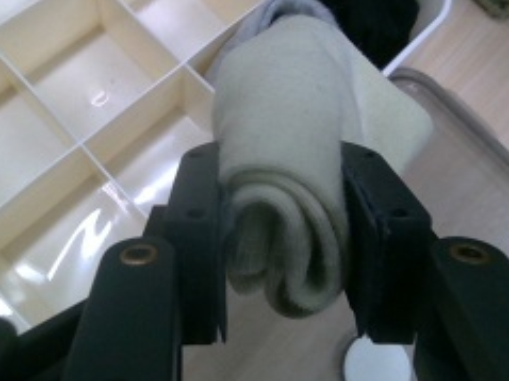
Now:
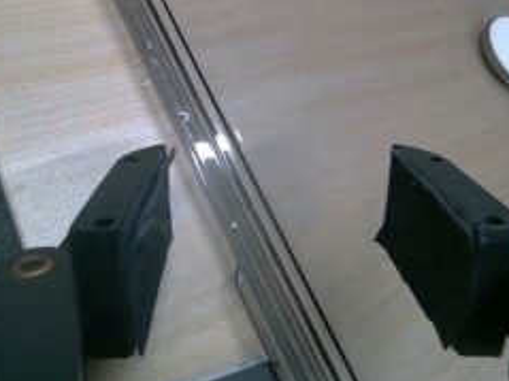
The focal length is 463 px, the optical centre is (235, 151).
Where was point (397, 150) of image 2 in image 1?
on the gripper
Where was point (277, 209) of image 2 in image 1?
out of view
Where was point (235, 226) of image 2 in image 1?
out of view
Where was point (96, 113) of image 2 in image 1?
out of view
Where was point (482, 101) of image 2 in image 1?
out of view
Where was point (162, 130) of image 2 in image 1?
out of view
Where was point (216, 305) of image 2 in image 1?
out of view
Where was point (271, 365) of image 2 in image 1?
out of view
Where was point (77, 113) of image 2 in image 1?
out of view
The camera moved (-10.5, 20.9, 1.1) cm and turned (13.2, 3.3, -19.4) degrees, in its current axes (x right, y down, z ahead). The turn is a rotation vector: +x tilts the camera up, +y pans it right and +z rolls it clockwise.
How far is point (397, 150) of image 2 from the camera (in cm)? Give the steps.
In image 1: it moves with the camera, so can't triangulate
Estimated depth ≈ 9.2 cm
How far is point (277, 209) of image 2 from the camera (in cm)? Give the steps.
In image 1: out of view, so can't triangulate
Estimated depth ≈ 12.0 cm
